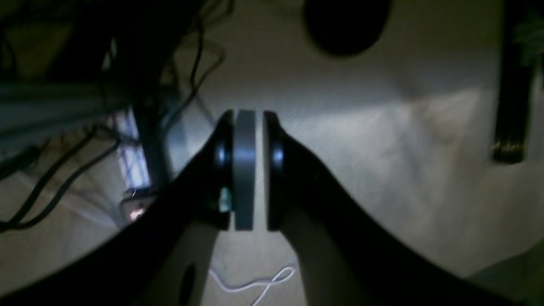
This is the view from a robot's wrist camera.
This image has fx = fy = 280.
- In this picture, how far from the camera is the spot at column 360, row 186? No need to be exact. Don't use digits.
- Forty-four centimetres.
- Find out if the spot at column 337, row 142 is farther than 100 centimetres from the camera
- Nope.
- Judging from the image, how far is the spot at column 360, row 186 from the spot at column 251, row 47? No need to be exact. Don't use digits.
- Twenty-seven centimetres.
